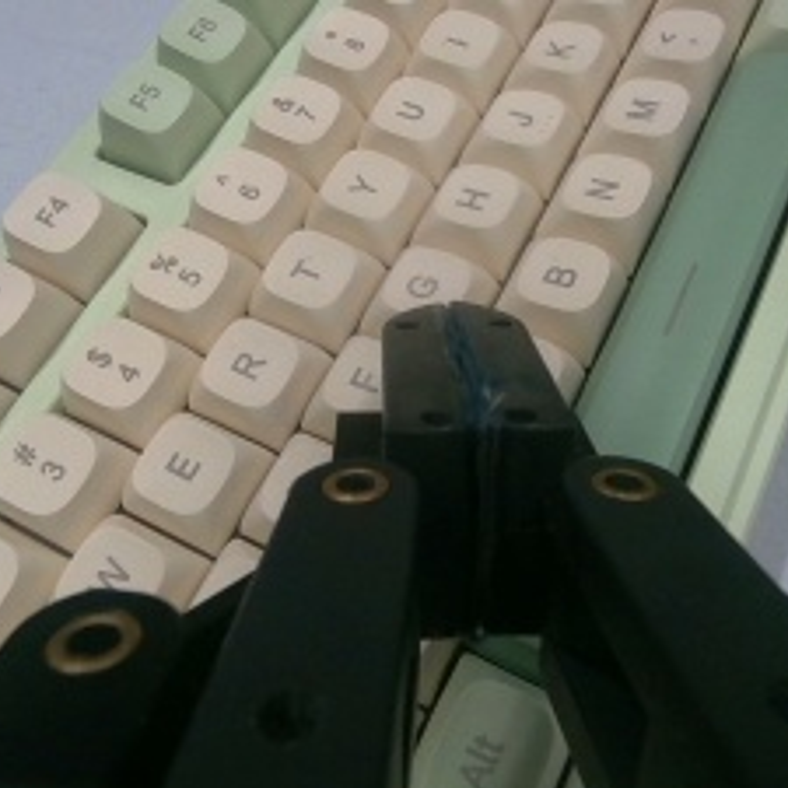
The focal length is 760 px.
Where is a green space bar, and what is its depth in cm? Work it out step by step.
Pixel: (656, 376)
Opposite edges: (660, 234), (758, 272)
Size in the image = √((758 - 660)² + (272 - 234)²) = 105 px
Real size ≈ 1.6 cm
Distance = focal length × real size / size in the image = 760 × 1.6 / 105 = 11.6 cm
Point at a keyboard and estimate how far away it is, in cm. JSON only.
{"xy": [583, 166], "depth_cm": 12.8}
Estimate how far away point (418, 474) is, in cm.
8.3
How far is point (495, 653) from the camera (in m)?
0.095
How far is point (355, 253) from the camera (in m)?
0.125
